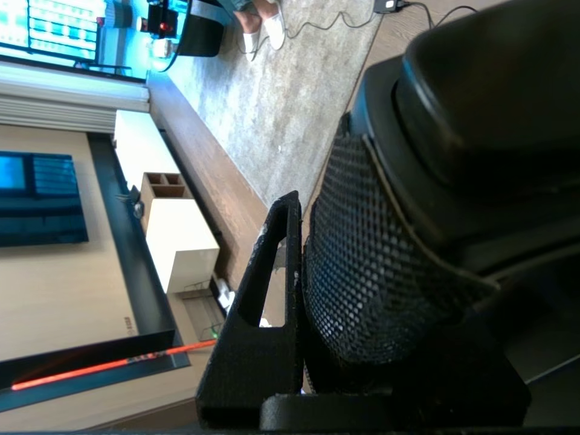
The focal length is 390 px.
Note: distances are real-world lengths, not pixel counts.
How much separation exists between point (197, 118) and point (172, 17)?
0.894 m

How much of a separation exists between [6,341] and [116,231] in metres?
1.127

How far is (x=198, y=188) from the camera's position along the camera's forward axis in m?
3.198

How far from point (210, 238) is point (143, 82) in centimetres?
242.4

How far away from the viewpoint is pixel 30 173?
3.131 m

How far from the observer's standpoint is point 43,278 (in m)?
2.435

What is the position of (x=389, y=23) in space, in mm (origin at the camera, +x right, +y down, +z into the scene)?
(389, -760, 1506)

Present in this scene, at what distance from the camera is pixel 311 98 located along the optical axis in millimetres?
1936

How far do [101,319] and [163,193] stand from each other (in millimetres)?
990

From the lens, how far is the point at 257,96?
7.763 feet

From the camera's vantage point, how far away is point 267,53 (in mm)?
2253

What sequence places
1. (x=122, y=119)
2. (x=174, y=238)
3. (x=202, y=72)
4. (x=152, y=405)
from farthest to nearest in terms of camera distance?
(x=122, y=119)
(x=202, y=72)
(x=174, y=238)
(x=152, y=405)

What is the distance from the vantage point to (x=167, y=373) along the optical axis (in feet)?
7.131

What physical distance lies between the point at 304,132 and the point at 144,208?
1600 millimetres

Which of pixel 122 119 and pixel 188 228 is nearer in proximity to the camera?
pixel 188 228

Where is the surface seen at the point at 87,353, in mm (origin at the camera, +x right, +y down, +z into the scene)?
(-1104, 740, 2118)

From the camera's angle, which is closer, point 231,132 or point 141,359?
point 141,359

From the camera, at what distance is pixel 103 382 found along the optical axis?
200.2cm

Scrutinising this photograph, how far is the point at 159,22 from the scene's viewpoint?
2.340 meters

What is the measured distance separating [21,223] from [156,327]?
122.8cm

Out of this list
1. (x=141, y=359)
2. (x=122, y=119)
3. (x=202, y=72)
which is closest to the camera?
(x=141, y=359)

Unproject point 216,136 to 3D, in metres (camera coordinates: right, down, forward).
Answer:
(-0.537, -0.596, 2.851)

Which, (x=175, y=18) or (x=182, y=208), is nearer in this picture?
(x=175, y=18)
